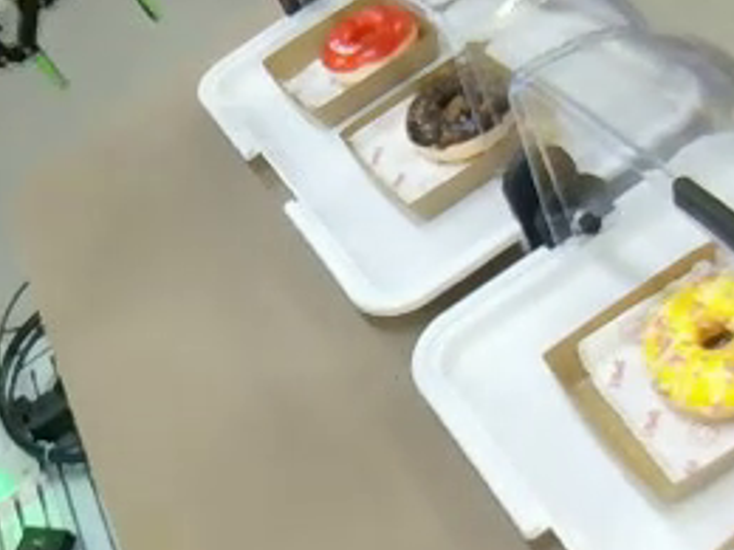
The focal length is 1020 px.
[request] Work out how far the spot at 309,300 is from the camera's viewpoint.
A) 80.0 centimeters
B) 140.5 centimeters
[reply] A) 80.0 centimeters
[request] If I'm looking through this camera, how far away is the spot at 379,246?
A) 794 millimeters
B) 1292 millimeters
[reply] A) 794 millimeters
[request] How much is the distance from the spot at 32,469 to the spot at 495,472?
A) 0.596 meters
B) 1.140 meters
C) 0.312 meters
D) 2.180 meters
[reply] A) 0.596 meters
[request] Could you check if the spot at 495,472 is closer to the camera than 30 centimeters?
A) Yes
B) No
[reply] B) No
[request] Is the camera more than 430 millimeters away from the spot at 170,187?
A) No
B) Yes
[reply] B) Yes
